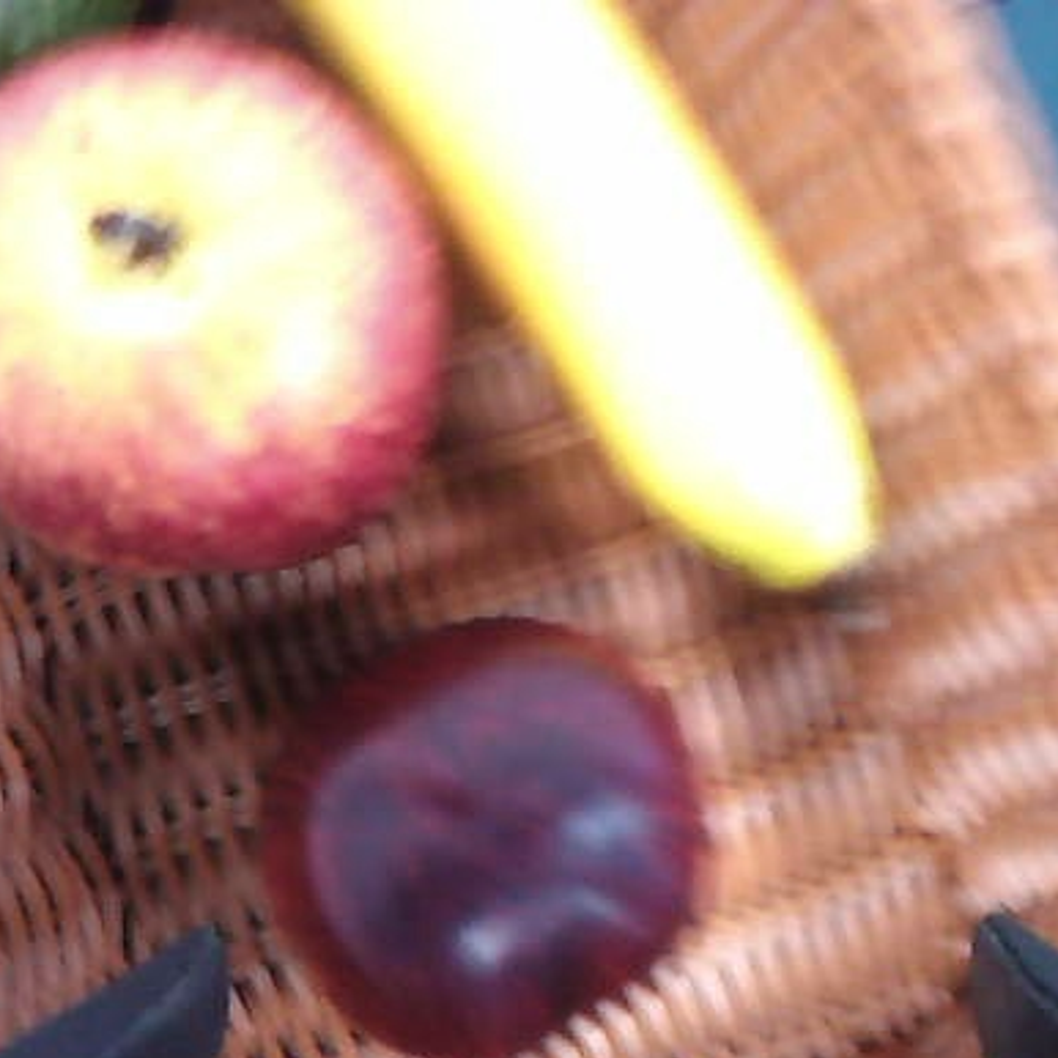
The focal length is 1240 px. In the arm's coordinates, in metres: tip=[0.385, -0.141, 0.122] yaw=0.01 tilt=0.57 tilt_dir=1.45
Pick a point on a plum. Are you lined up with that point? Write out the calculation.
Plum: at (483, 837)
Going straight down, the gripper lands at: (592, 949)
Offset right in the image: about -0.014 m
Offset up in the image: about 0.013 m
Image right, in the arm's axes = (cos(yaw), sin(yaw)) = (cos(0.01), sin(0.01)) = (1.000, 0.010)
Image up, in the arm's axes = (-sin(yaw), cos(yaw)) = (-0.010, 1.000)
Move = offset right * image right + offset up * image up = -0.014 * (1.000, 0.010) + 0.013 * (-0.010, 1.000) = (-0.014, 0.013) m
New position = tip + move = (0.385, -0.141) + (-0.014, 0.013) = (0.371, -0.128) m
Distance to move = sqrt((-0.014)^2 + 0.013^2) = 0.019 m
Lined up (within 0.02 m)? 0.019 < 0.02, so yes
